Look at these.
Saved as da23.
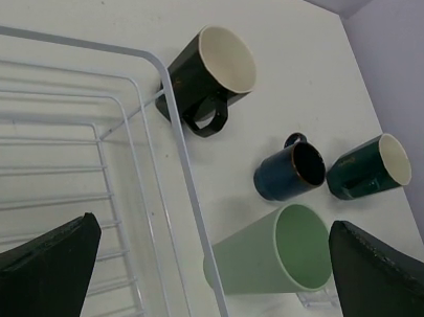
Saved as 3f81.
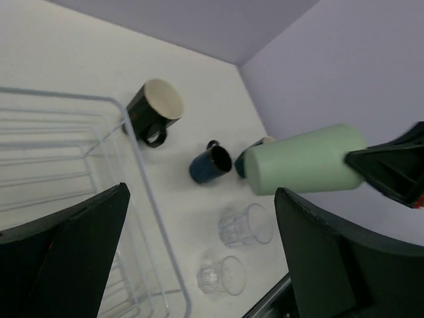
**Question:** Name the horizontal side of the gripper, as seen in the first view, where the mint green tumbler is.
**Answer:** Right.

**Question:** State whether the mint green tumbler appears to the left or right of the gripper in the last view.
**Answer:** Right.

